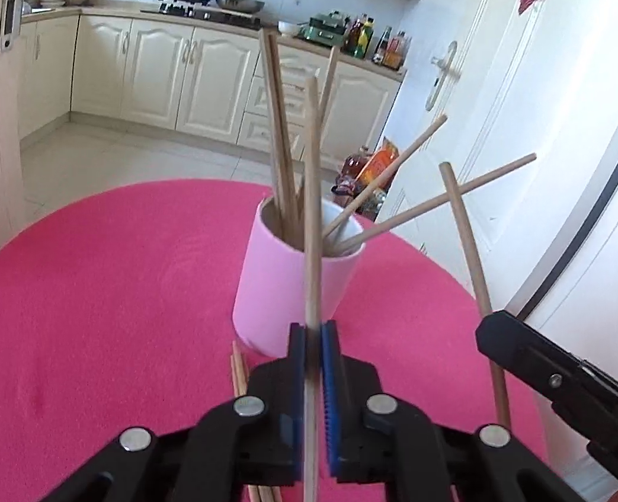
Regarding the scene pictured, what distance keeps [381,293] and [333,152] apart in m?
1.883

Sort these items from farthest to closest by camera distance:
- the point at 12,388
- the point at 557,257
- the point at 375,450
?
the point at 557,257 > the point at 12,388 > the point at 375,450

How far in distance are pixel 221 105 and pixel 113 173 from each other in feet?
2.475

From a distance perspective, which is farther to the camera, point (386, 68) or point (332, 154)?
point (332, 154)

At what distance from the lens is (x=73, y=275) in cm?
27.6

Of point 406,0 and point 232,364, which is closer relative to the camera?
point 232,364

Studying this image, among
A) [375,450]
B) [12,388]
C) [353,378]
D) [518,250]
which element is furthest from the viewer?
[518,250]

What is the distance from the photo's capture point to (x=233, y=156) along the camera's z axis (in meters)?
2.160

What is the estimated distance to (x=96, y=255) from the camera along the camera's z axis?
1.004 ft

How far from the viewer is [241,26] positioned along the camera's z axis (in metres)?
1.722

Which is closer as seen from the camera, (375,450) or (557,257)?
(375,450)

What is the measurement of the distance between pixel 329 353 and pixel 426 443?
0.139ft

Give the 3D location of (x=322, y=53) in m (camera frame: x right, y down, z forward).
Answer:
(0.073, -1.087, 1.806)

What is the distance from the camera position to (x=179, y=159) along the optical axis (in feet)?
6.441

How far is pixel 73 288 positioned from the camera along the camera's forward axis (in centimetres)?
26.6

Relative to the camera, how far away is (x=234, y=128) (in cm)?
208.4

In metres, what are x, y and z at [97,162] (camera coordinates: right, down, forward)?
(-1.134, -0.467, 1.679)

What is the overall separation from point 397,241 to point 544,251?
0.237 m

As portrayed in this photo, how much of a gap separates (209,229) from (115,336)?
173 millimetres

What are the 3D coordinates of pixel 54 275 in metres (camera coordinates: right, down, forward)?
(-0.227, 0.023, 0.268)

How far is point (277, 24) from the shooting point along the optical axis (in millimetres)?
2014

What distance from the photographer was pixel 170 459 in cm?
6.9

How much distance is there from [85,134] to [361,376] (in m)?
2.402
